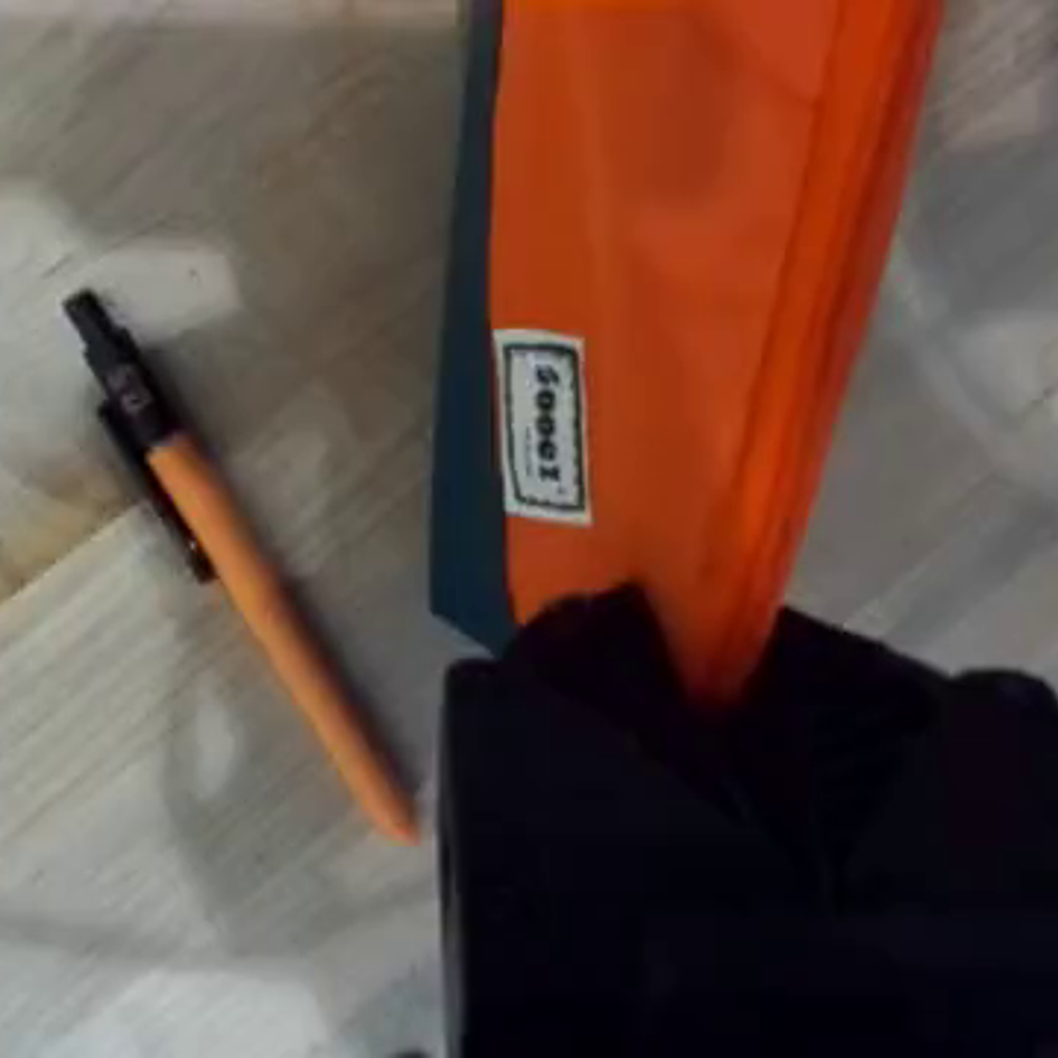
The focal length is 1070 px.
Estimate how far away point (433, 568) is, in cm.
23.9
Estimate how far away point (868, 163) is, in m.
0.16
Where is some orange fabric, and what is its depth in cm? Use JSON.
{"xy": [703, 116], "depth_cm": 16.6}
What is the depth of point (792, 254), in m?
0.16
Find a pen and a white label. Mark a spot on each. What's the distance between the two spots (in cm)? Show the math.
Pen: pixel (186, 489), depth ≈ 22.2 cm
White label: pixel (545, 468), depth ≈ 21.1 cm
Offset in the image plane ≈ 7.3 cm
Depth offset = 22.2 - 21.1 = 1.1 cm
Total distance = √(offset in the image plane² + depth offset²) = √(7.3² + 1.1²) = 7.4 cm
